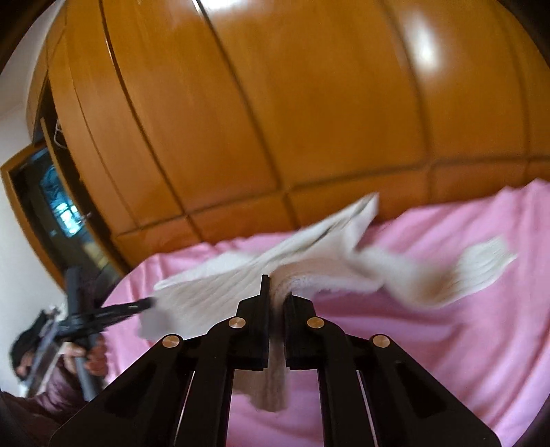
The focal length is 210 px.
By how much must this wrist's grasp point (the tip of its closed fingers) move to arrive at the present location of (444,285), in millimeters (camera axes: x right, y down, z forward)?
(273, 57, 123)

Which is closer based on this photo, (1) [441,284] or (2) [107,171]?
(1) [441,284]

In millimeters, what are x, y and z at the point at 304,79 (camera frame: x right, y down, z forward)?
(59, -304, 355)

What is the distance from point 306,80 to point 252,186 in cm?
30.6

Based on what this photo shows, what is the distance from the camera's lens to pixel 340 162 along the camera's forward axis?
45.8cm

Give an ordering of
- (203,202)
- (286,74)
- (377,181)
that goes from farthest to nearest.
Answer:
(203,202) → (377,181) → (286,74)

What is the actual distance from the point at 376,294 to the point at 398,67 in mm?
441

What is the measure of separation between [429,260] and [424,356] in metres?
0.172

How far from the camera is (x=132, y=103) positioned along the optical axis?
0.459m

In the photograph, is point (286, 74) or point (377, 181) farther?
point (377, 181)

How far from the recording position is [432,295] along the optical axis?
0.256 m

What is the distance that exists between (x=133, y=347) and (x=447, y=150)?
0.914m

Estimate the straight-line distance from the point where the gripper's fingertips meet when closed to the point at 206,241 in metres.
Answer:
0.662

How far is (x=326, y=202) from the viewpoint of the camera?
20.96 inches

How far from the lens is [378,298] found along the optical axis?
31.0 centimetres

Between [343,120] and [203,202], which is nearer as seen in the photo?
[343,120]

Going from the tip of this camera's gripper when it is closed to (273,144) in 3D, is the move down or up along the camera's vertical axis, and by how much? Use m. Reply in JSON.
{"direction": "up", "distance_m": 0.233}

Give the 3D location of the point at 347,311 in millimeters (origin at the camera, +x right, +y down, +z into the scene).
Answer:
(117, 136, 313)

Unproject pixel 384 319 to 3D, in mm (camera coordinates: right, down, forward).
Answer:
(166, 139, 271)

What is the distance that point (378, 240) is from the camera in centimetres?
39.6

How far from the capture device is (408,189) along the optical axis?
17.20 inches

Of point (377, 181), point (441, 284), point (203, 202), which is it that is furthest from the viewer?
point (203, 202)

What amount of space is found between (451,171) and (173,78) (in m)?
0.729

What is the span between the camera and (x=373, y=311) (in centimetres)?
29.6

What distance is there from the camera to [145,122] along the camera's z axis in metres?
0.496

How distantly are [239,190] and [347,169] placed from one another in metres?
0.292

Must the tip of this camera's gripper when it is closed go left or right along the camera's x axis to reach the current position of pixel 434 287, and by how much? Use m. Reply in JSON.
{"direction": "right", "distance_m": 0.257}
